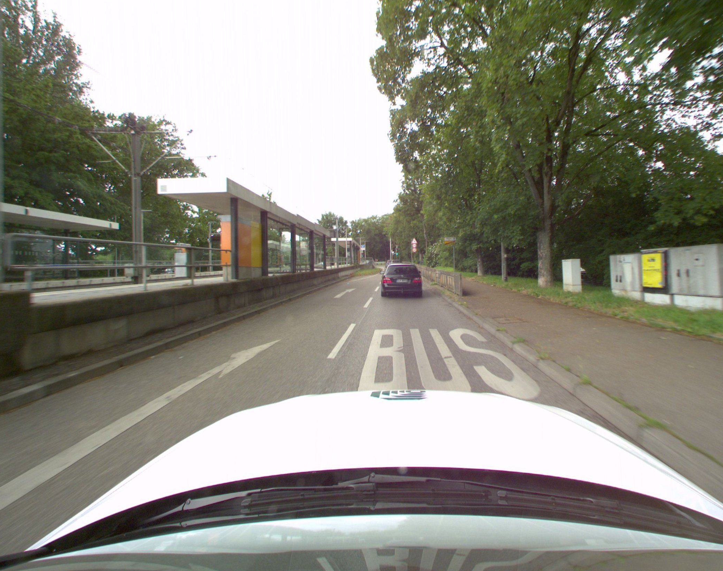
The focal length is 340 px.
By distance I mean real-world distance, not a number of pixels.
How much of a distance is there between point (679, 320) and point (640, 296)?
337 centimetres

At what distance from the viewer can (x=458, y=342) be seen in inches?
249

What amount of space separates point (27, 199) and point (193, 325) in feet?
79.9

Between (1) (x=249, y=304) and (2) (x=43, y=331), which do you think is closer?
(2) (x=43, y=331)

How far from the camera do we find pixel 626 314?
6.84 meters

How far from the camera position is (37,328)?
472 centimetres

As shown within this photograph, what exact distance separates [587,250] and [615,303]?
733cm

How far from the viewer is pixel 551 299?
400 inches

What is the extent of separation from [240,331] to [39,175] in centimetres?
2810

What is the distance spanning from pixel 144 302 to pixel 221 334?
161cm

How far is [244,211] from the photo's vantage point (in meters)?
12.5

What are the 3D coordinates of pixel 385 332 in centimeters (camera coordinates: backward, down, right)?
(-746, 100, 57)

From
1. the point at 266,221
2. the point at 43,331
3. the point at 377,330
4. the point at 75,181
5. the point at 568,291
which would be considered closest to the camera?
the point at 43,331

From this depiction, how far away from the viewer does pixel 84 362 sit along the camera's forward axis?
5.20m

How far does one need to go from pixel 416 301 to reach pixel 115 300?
363 inches

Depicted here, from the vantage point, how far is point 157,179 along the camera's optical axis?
380 inches

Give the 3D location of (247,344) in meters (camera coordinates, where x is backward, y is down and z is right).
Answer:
(-6.68, 1.08, -2.10)

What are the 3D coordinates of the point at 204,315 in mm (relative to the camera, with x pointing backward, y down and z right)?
(-8609, 689, -3735)

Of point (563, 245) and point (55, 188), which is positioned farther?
point (55, 188)

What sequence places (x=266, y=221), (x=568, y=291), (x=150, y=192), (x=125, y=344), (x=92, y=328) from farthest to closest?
1. (x=150, y=192)
2. (x=266, y=221)
3. (x=568, y=291)
4. (x=125, y=344)
5. (x=92, y=328)

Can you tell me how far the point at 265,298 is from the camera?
12.5 metres

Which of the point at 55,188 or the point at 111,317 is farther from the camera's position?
the point at 55,188

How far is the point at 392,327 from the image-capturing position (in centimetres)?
803
